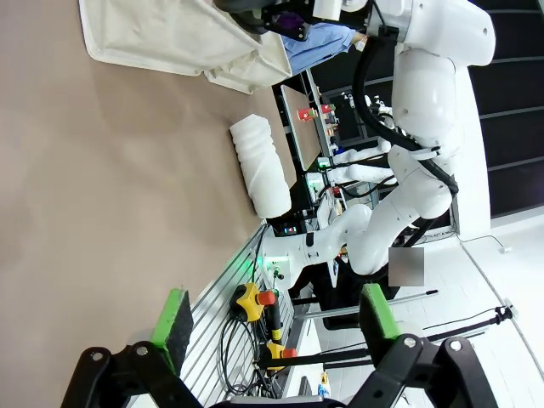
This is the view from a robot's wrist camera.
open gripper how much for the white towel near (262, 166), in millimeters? About 80 millimeters.
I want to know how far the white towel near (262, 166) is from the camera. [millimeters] Looks like 607 millimeters.
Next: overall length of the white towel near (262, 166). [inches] Somewhere around 8.2 inches.
